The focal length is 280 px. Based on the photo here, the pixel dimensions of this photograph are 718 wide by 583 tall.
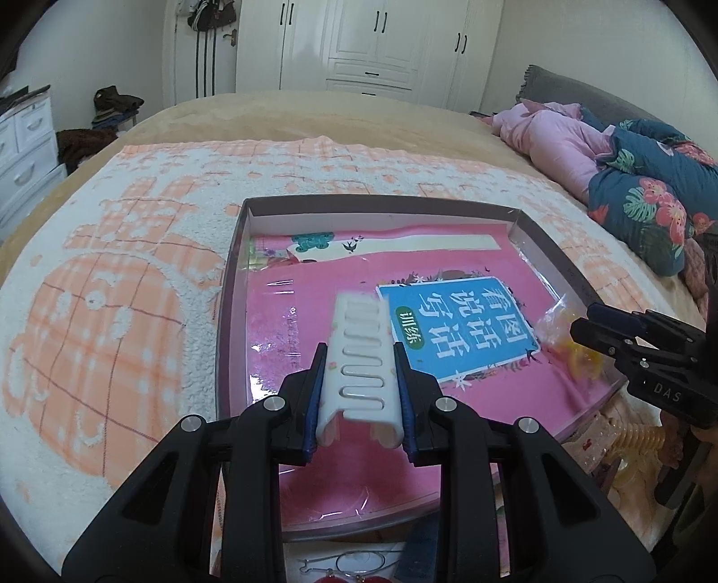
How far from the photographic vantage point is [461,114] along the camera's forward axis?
1384mm

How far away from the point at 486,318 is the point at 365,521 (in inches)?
6.46

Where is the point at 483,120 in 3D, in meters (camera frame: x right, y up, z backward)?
(0.788, 1.039, -1.381)

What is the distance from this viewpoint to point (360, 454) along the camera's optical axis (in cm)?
12.2

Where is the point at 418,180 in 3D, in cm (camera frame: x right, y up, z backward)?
(8.3, 14.5, -35.6)

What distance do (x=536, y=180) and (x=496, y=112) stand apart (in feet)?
7.246

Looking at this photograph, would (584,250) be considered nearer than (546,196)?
Yes

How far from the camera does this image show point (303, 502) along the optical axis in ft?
0.326

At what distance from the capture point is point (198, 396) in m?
0.127

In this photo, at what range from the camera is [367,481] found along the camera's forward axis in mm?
112

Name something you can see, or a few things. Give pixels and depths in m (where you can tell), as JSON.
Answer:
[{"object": "white wavy-toothed hair clip", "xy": [359, 354], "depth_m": 0.100}, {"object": "shallow brown-rimmed box", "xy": [234, 268], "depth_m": 0.161}, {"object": "tan spiral hair tie", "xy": [637, 435]}]

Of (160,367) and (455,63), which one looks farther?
(455,63)

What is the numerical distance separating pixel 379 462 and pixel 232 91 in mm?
3118

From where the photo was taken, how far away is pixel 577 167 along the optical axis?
545mm

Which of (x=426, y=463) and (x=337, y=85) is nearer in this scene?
(x=426, y=463)

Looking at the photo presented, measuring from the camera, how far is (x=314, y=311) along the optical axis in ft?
0.602

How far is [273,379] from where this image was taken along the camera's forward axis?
0.475 feet

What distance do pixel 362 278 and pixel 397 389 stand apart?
131 millimetres
